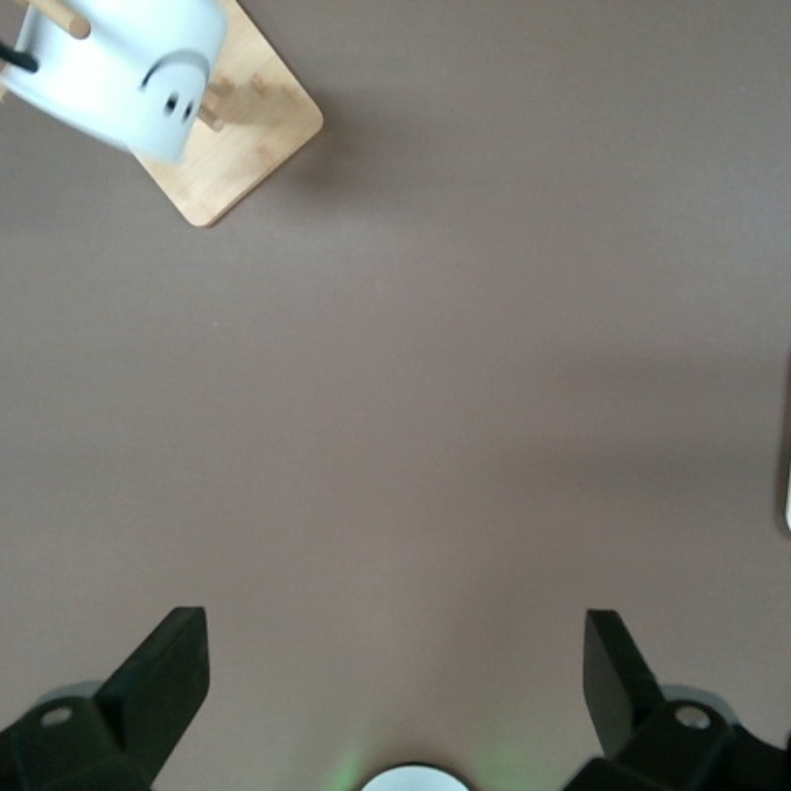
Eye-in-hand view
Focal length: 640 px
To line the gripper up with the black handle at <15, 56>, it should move 18cm left and 21cm up.
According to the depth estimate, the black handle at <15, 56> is 29cm from the camera.
